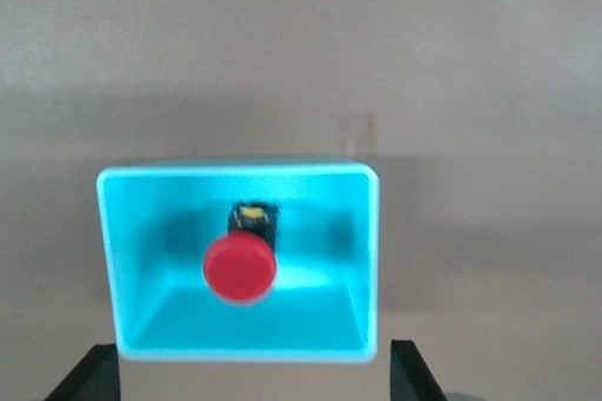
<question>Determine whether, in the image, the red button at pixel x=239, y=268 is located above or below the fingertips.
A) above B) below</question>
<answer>A</answer>
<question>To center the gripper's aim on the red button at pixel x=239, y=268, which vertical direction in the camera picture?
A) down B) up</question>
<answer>B</answer>
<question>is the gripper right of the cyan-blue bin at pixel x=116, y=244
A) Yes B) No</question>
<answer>A</answer>
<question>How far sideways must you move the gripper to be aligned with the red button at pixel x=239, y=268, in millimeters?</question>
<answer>14 millimetres to the left.</answer>
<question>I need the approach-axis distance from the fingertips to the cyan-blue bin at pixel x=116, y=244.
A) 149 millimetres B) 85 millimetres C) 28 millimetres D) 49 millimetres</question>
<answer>B</answer>
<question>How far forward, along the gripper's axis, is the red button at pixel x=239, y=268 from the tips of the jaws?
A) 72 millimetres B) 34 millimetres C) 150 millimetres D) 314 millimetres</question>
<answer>A</answer>
